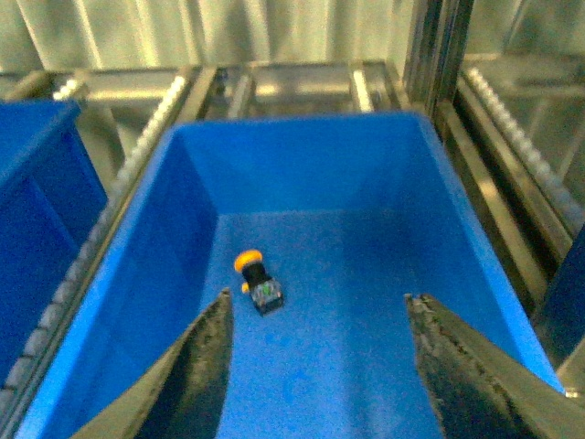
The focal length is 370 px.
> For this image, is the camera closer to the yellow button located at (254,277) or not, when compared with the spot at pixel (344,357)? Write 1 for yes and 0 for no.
0
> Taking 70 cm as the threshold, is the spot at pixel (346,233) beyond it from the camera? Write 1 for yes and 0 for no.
0
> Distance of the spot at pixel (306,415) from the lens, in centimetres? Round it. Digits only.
36
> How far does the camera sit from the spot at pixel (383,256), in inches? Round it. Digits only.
20
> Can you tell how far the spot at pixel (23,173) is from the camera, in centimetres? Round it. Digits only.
42
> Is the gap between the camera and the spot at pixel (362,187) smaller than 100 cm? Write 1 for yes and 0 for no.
1
